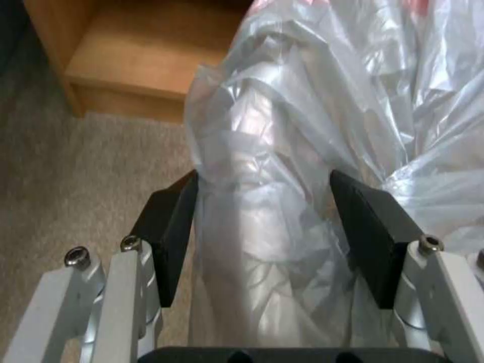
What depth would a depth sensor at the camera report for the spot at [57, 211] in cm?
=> 35 centimetres.
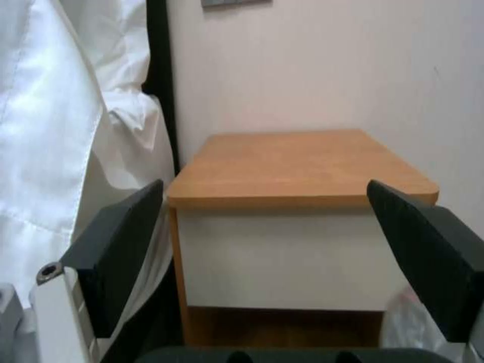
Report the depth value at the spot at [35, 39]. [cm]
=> It's about 11 centimetres away.
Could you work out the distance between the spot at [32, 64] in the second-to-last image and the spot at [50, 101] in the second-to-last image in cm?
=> Close to 7 centimetres.
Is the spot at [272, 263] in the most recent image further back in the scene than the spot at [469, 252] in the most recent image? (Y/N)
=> Y.
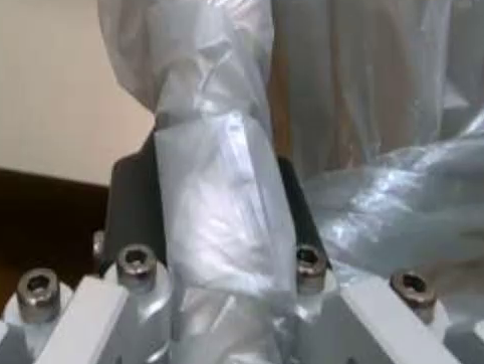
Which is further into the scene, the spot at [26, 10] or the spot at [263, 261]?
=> It's the spot at [26, 10].
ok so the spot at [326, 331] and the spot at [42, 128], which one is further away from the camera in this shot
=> The spot at [42, 128] is further.
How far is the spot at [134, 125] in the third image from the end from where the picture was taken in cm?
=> Around 42 centimetres.
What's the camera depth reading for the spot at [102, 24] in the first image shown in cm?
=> That's 41 centimetres.
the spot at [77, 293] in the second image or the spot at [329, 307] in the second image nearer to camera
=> The nearer one is the spot at [77, 293] in the second image.
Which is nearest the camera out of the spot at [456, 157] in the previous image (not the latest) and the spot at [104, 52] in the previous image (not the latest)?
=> I'd say the spot at [104, 52] in the previous image (not the latest).
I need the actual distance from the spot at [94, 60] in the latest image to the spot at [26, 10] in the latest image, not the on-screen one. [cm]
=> Close to 5 centimetres.
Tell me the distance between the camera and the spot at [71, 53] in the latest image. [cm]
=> About 29 centimetres.
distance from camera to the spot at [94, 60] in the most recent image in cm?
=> Depth: 30 centimetres.
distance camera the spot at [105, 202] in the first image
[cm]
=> 37 centimetres, roughly.
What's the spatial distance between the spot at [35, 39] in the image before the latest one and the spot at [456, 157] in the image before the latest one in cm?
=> Estimated: 83 centimetres.
